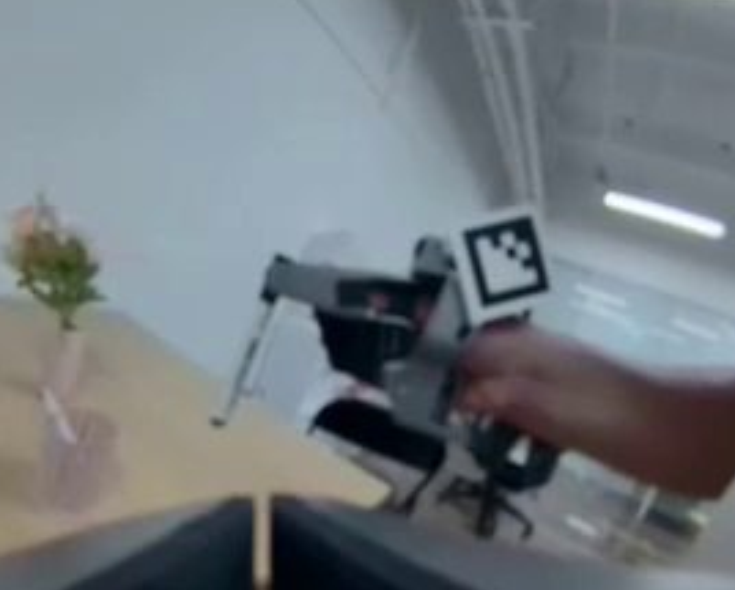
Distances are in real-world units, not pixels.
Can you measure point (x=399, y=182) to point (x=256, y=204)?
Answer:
Approx. 132.1 cm.
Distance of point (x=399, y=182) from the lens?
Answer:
Approx. 270.5 cm.
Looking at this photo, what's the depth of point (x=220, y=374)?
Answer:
Approx. 174.6 cm.
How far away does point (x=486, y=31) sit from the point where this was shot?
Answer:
Approx. 224.1 cm.
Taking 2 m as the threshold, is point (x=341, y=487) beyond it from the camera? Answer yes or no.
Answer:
No.
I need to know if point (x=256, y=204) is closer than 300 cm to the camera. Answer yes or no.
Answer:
Yes.
